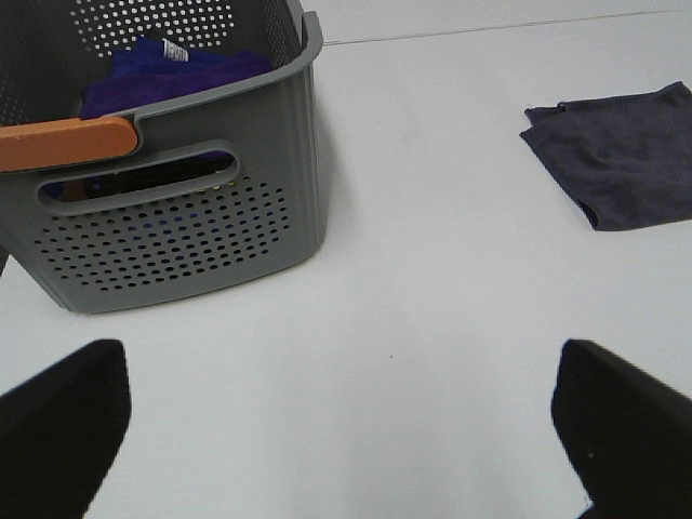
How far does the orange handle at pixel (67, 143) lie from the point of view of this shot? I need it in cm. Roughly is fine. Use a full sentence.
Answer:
Along the camera's viewing axis, the orange handle at pixel (67, 143) is 26 centimeters out.
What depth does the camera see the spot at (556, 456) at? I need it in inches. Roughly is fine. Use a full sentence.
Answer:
Looking through the camera, the spot at (556, 456) is about 12 inches away.
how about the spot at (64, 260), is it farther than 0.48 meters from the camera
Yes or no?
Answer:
No
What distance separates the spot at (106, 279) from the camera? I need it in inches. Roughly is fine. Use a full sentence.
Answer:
The spot at (106, 279) has a depth from the camera of 14 inches.
